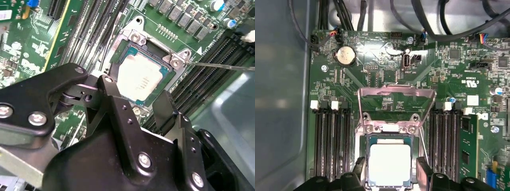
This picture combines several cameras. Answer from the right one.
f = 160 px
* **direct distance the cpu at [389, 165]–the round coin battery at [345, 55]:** 12.7 cm
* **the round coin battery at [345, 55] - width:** 2.2 cm
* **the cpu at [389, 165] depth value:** 16.6 cm
